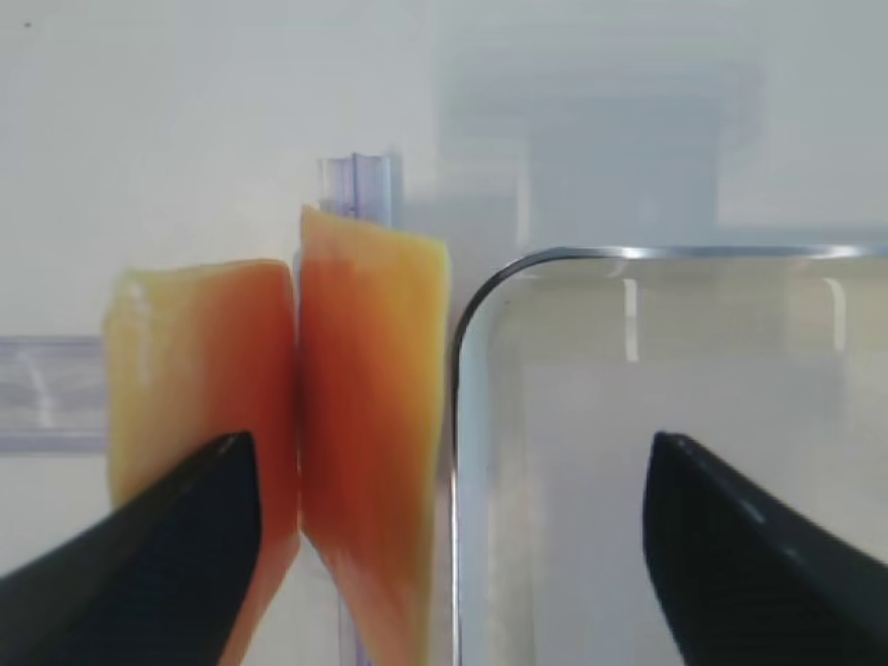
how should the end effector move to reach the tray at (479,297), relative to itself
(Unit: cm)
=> right 0.9 cm, up 0.2 cm, forward 7.6 cm
